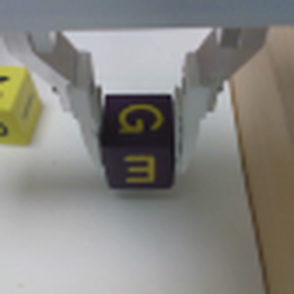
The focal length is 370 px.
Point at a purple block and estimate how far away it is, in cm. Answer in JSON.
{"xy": [141, 148], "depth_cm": 18.3}
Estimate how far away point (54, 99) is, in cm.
25.4
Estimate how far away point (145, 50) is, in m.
0.283
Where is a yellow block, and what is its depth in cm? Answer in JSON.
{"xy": [15, 103], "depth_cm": 20.9}
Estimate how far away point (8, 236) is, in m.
0.196
